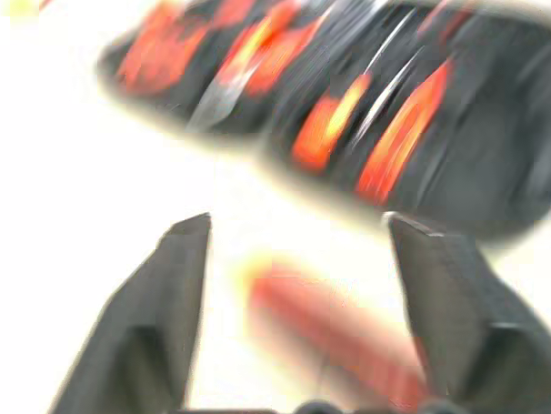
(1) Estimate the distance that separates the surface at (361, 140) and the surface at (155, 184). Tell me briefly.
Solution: The straight-line distance between the surface at (361, 140) and the surface at (155, 184) is 11.5 cm.
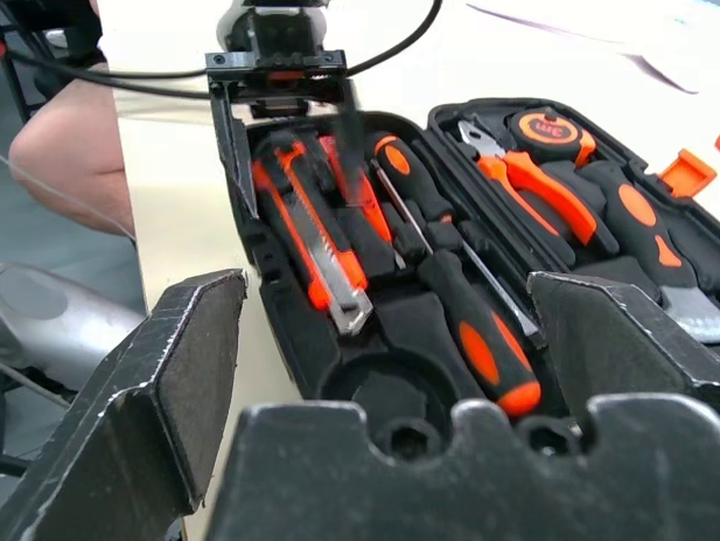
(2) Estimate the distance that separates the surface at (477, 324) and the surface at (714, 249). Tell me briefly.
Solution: The straight-line distance between the surface at (477, 324) and the surface at (714, 249) is 17.2 cm.
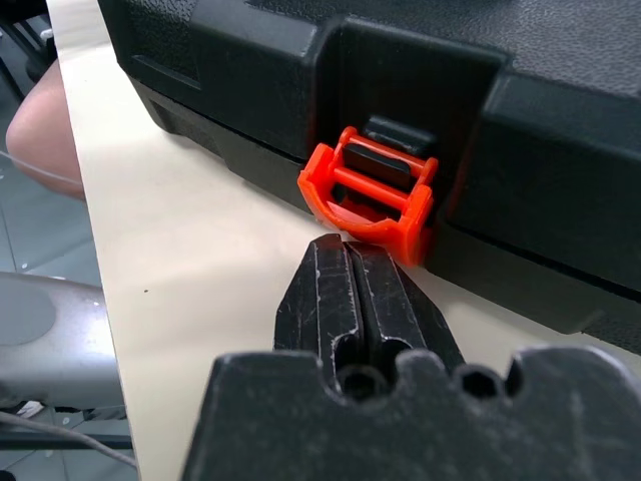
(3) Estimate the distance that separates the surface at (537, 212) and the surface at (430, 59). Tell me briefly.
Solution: The straight-line distance between the surface at (537, 212) and the surface at (430, 59) is 3.5 cm.
